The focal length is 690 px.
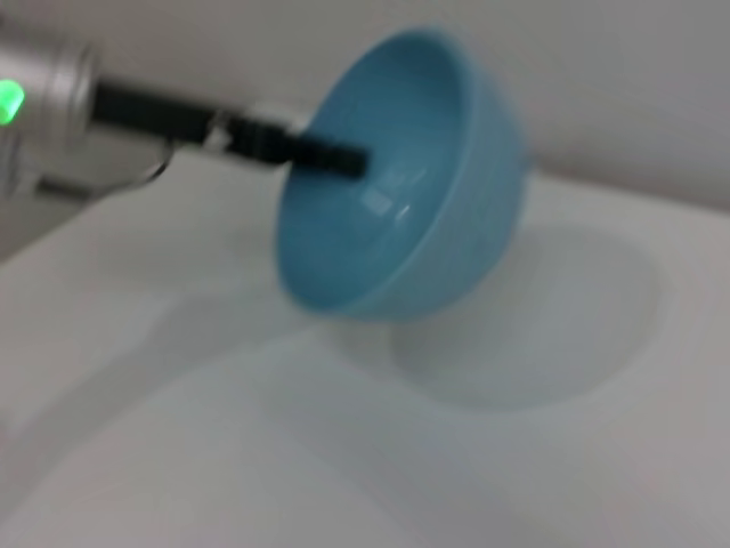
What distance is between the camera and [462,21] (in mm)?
509

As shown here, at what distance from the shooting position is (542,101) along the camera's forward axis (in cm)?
50.7

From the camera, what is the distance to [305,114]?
750 mm

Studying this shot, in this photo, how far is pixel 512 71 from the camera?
1.665ft

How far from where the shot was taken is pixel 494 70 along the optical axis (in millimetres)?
518

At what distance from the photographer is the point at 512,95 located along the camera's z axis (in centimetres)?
52.3

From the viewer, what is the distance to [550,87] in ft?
1.615

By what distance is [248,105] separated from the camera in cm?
81.9
